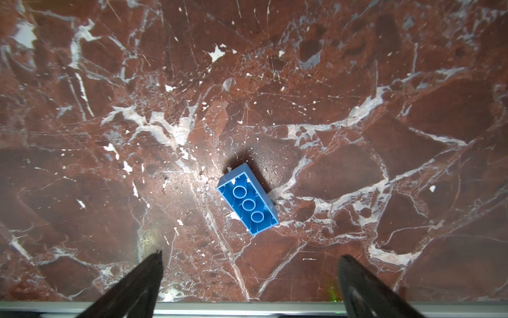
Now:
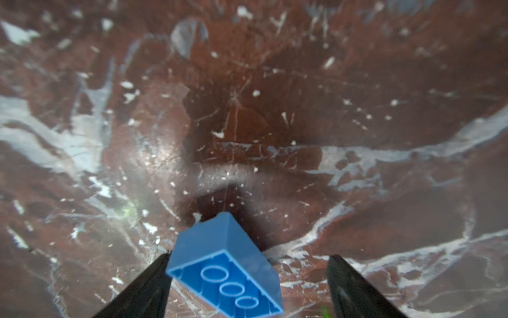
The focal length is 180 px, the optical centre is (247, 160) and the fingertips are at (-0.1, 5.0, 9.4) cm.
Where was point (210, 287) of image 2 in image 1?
[237, 202]
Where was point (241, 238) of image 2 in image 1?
[253, 177]
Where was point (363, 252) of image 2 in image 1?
[327, 193]
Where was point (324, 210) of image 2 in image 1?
[296, 161]
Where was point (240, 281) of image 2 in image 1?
[253, 198]
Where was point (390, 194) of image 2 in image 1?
[329, 150]
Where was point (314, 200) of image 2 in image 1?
[289, 155]
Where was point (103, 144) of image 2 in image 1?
[190, 130]
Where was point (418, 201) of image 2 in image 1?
[346, 153]
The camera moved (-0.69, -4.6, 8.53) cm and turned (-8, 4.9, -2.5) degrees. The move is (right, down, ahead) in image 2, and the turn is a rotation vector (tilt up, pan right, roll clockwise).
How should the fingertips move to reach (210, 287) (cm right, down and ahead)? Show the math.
In image 1: (237, 202)
Lens distortion: small
Without the rotation = (237, 202) rotated by (8, -4.9, 2.5) degrees = (221, 176)
Shift in y = 176 - 287 = -111 px
Pixels from centre = 176 - 160 = 16 px
Depth = (focal length × move down - pixels from centre × move ahead) / shift = (180 × (-4.6) - 16 × 8.53) / (-111) = (-828 - 136.48) / (-111) = -964.48 / (-111) = 8.7 cm
Right of the camera ≈ -1.8 cm
Down from the camera ≈ 5.7 cm
From the fingertips = (right, down, depth) - fingertips = (-1.8, 5.7, 8.7) - (-0.1, 5.0, 9.4) = (-1.7, 0.7, -0.7) cm
Between the fingers? yes
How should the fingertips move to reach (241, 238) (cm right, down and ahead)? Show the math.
In image 1: (253, 177)
Lens distortion: small
Without the rotation = (253, 177) rotated by (8, -4.9, 2.5) degrees = (237, 152)
Shift in y = 152 - 238 = -86 px
Pixels from centre = 152 - 160 = -8 px
Depth = (focal length × move down - pixels from centre × move ahead) / shift = (180 × (-4.6) - (-8) × 8.53) / (-86) = (-828 - (-68.24)) / (-86) = -759.76 / (-86) = 8.8 cm
Right of the camera ≈ -0.3 cm
Down from the camera ≈ 3.6 cm
From the fingertips = (right, down, depth) - fingertips = (-0.3, 3.6, 8.8) - (-0.1, 5.0, 9.4) = (-0.2, -1.4, -0.6) cm
Between the fingers? maybe
